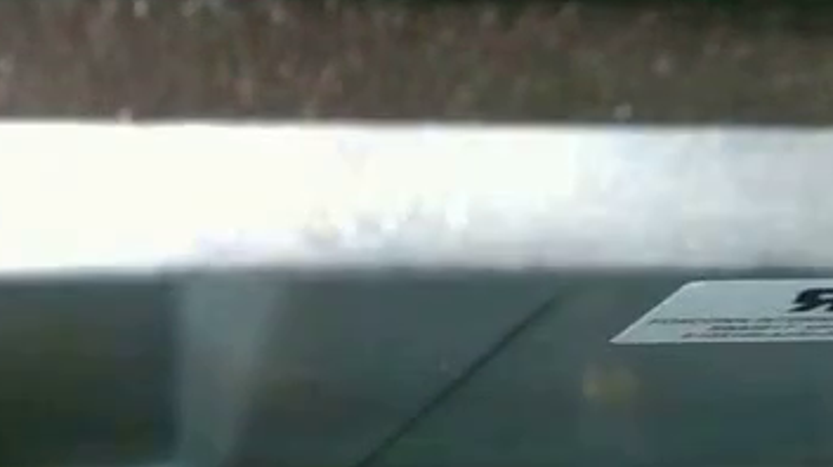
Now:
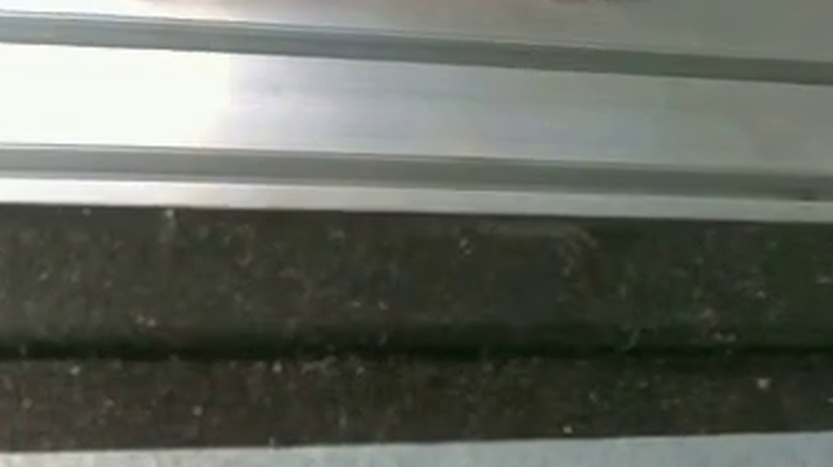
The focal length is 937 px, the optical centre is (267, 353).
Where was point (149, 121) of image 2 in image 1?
hidden
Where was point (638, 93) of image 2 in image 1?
out of view
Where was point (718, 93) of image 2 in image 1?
out of view
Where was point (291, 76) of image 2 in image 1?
out of view
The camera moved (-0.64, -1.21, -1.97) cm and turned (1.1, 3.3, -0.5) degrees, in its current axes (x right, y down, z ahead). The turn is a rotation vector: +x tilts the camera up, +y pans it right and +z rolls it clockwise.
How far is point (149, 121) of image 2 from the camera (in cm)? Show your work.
In image 1: hidden, so can't triangulate
Estimated depth ~ 24.6 cm
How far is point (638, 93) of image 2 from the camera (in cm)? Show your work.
In image 1: out of view, so can't triangulate
Estimated depth ~ 27.2 cm
